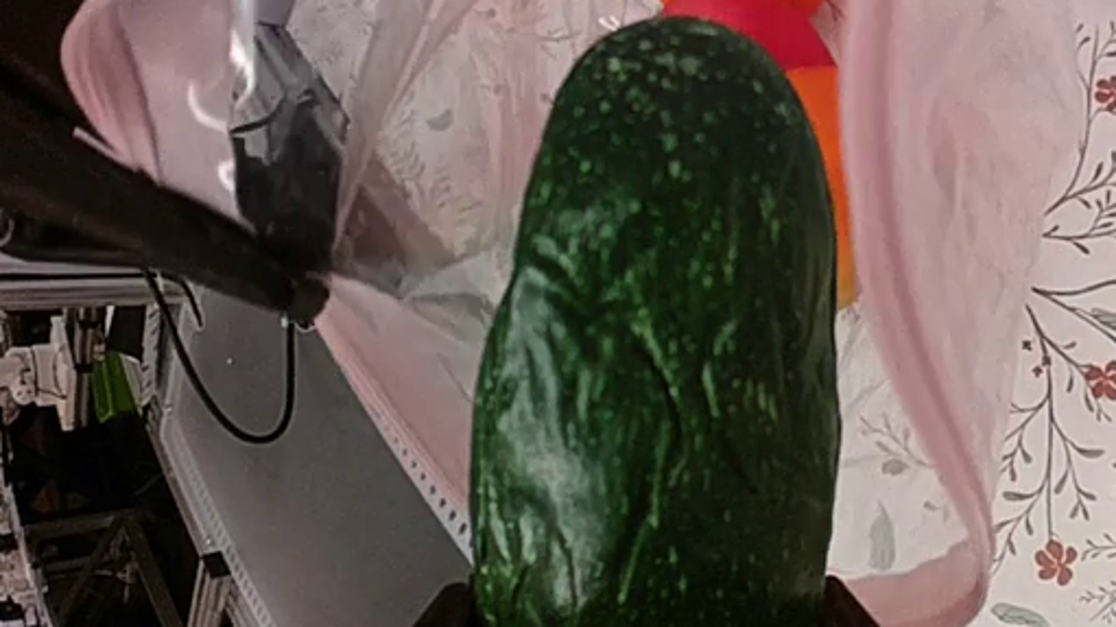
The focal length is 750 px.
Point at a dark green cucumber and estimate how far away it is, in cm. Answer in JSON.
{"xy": [656, 409], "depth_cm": 6.8}
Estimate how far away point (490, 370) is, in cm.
7.4
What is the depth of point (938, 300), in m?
0.253
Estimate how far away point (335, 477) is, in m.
0.517
